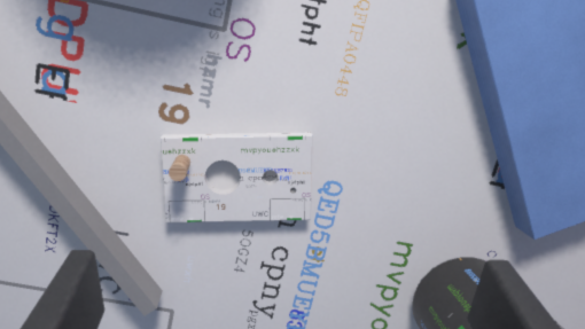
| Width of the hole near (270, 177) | 0.4 inches |
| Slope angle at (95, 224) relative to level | 89 degrees |
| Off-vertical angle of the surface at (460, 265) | 0 degrees |
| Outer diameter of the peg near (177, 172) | 0.4 inches |
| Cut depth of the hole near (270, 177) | 0.3 inches |
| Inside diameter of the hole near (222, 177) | 0.9 inches |
